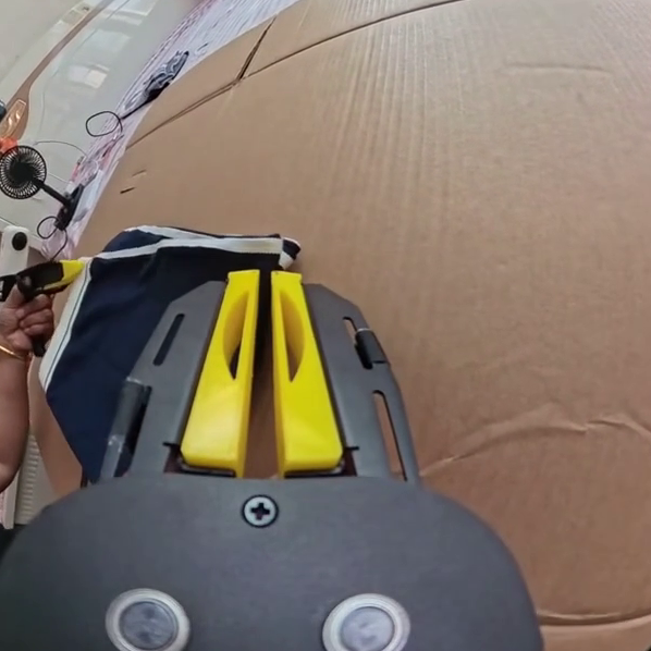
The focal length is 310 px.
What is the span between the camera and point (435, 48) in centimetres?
23.8

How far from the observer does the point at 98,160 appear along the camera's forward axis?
0.951 metres

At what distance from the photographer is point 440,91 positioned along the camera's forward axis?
22.6 cm

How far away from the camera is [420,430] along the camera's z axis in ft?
0.583

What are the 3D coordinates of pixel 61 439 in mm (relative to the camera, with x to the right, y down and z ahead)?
(-478, 243, 419)

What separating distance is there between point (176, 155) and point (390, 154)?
45.7 centimetres

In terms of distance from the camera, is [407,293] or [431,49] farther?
[431,49]

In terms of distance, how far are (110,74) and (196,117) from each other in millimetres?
1489

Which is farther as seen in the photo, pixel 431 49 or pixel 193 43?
pixel 193 43

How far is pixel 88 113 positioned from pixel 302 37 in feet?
5.025

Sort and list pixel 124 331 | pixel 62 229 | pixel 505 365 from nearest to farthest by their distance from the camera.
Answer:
pixel 505 365
pixel 124 331
pixel 62 229

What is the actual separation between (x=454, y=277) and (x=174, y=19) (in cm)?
253.4

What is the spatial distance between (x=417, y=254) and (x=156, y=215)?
1.453 feet

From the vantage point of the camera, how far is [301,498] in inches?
2.07

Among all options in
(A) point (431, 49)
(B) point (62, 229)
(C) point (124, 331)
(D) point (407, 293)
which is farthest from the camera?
(B) point (62, 229)

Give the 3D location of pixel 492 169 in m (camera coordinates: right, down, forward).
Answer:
(0.128, -0.106, 0.191)

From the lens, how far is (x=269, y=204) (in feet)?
0.975

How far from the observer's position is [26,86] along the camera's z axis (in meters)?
0.717

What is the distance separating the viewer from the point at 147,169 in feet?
1.805

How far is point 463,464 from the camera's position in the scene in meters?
0.161

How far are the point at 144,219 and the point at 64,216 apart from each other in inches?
32.74

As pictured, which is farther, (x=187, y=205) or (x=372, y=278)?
(x=187, y=205)

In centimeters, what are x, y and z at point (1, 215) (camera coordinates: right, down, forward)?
(-152.6, -47.1, 83.1)
